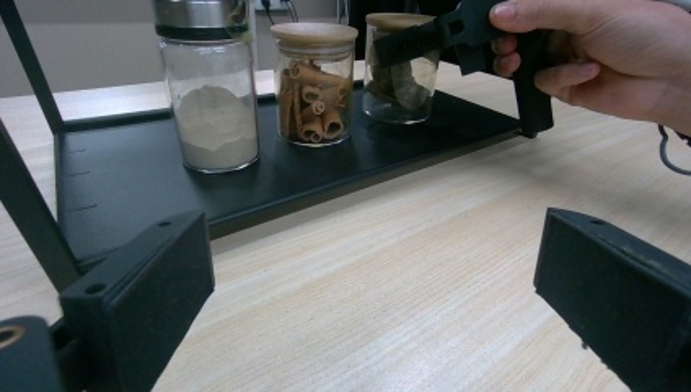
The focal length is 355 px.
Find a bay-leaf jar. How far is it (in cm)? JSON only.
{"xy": [400, 69], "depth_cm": 31.9}
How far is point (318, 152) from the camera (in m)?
0.286
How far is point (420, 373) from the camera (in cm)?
13.6
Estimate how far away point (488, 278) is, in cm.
18.2
